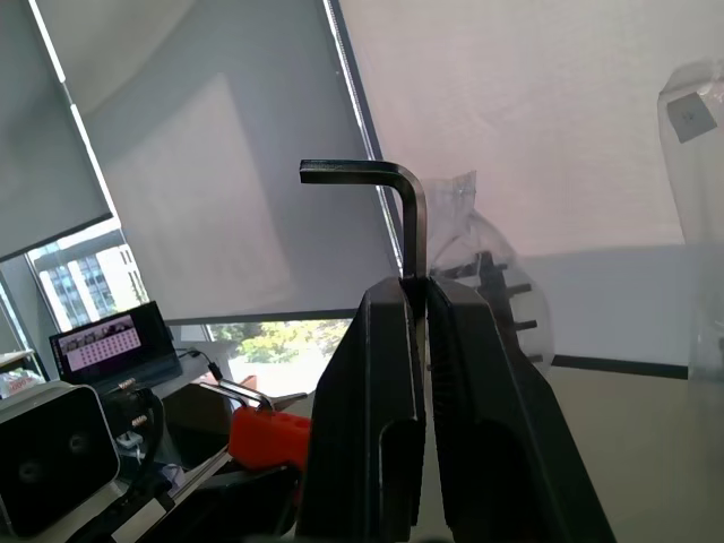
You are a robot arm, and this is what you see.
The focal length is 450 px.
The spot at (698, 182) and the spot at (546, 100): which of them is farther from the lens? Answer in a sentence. For the spot at (698, 182) versus the spot at (546, 100), the deeper object is the spot at (546, 100).
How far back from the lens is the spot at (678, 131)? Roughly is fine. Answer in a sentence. The scene depth at the spot at (678, 131) is 31 centimeters.
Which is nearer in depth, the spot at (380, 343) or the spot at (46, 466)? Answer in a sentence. Looking at the spot at (380, 343) and the spot at (46, 466), what sits nearer the lens is the spot at (380, 343).
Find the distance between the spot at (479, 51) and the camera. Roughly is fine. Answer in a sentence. Looking through the camera, the spot at (479, 51) is about 79 centimeters away.
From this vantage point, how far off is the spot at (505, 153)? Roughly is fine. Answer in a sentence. The camera is separated from the spot at (505, 153) by 81 centimeters.
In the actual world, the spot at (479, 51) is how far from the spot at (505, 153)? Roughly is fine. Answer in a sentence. The vector from the spot at (479, 51) to the spot at (505, 153) has a length of 18 centimeters.
